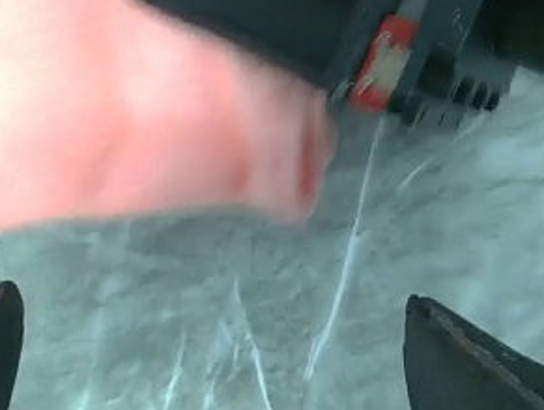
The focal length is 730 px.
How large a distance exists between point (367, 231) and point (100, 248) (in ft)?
0.304

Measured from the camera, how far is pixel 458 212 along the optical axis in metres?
0.265

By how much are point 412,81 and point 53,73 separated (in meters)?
0.120

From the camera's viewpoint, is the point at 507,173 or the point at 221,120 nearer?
the point at 221,120

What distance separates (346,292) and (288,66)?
0.110 m

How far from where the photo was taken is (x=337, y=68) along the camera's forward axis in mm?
158

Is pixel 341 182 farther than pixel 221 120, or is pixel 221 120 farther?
pixel 341 182

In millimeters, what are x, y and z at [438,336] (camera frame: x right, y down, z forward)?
(28, 22, 126)

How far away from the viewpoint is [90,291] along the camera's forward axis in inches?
9.65

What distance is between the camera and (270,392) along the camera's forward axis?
27.0cm

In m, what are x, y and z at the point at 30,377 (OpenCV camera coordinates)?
(-0.084, 0.060, 0.249)

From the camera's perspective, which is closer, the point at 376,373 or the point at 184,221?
the point at 184,221

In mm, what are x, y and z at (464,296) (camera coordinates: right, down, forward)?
(72, 34, 276)

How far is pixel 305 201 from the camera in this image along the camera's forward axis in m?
0.248

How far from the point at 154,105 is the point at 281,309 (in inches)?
3.41

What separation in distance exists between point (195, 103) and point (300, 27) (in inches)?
2.20

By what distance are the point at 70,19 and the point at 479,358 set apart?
0.539ft

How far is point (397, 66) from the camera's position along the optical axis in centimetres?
15.0

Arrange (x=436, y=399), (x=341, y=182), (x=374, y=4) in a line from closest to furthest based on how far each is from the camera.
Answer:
1. (x=436, y=399)
2. (x=374, y=4)
3. (x=341, y=182)

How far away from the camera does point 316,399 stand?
27.5 centimetres

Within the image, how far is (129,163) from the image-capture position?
0.227 meters

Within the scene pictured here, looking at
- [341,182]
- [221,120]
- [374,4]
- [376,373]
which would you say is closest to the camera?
[374,4]

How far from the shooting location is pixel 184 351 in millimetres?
259
